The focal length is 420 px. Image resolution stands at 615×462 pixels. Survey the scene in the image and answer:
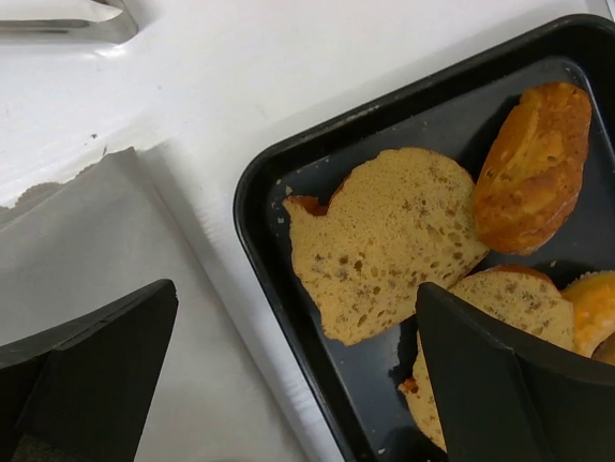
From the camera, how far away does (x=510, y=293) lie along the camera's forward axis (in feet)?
0.698

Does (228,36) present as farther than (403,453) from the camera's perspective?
No

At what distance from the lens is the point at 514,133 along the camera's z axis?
221mm

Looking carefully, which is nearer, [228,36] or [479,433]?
[479,433]

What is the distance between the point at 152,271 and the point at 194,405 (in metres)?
0.081

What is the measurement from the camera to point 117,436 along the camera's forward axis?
0.106 meters

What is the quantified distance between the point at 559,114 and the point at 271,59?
0.517 ft

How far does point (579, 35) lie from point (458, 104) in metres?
0.075

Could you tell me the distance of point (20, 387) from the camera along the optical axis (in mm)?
72

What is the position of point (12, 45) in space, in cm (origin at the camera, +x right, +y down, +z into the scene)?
(-16.0, -10.0, 22.8)

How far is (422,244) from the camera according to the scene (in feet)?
0.742

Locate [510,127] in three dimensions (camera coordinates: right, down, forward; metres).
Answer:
(0.109, -0.056, 0.225)

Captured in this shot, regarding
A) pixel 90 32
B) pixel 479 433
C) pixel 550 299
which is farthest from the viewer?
pixel 90 32

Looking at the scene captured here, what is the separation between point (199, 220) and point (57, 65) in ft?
0.373

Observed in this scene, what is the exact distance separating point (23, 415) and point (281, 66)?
0.209m

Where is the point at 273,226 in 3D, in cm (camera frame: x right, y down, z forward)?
(-1.9, -0.2, 24.2)

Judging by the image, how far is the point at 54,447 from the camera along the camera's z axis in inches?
3.18

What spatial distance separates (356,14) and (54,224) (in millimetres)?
198

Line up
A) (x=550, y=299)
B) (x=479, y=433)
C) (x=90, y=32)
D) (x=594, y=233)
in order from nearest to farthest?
(x=479, y=433), (x=550, y=299), (x=90, y=32), (x=594, y=233)

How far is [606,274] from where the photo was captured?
0.776 ft

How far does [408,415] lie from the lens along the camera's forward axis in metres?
0.257

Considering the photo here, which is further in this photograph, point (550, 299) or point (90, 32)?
point (90, 32)

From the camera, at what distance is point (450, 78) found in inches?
8.94
